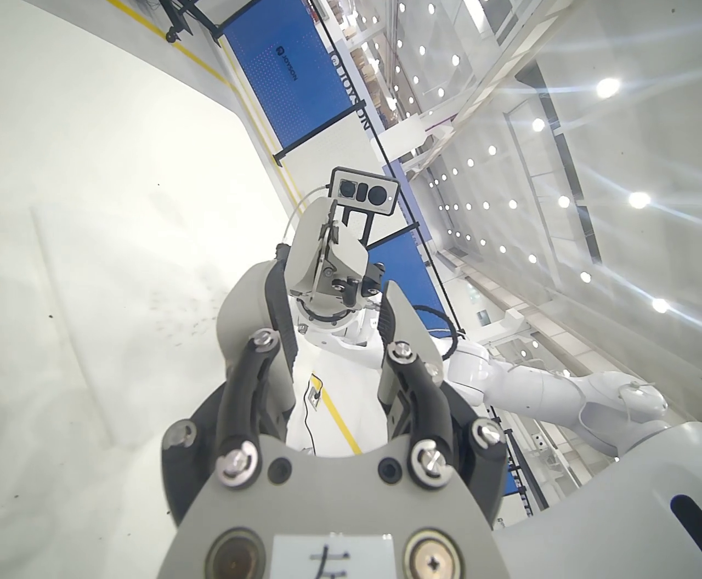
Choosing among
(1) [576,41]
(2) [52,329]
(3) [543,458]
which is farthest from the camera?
(3) [543,458]

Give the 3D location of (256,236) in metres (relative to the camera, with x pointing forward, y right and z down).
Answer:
(0.501, -0.162, -0.103)

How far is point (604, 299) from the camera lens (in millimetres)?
4429

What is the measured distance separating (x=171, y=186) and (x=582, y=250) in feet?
20.148

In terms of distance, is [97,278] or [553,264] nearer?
[97,278]

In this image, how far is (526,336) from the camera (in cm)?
554.4

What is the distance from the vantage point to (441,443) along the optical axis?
0.064 metres

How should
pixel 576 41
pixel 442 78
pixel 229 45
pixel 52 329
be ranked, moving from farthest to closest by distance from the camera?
pixel 442 78, pixel 576 41, pixel 229 45, pixel 52 329

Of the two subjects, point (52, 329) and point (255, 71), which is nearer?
point (52, 329)

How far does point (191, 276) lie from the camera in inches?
12.25

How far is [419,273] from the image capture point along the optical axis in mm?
2952

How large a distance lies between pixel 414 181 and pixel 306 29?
4973 millimetres

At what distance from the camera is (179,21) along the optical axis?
68.31 inches

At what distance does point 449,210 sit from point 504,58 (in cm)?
342.0

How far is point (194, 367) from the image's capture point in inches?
10.70

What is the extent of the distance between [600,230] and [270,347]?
586.8 centimetres

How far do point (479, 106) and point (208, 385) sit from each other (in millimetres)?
6539

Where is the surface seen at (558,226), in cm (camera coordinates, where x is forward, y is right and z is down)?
(469.1, 403.6, -117.8)

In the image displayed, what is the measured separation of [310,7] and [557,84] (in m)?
3.849

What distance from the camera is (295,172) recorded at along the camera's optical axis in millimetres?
2837

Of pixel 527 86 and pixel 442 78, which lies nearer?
pixel 527 86

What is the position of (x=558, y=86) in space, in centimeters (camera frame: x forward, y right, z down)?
(364.4, 330.2, -309.9)

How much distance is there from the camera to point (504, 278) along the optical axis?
6.268 m
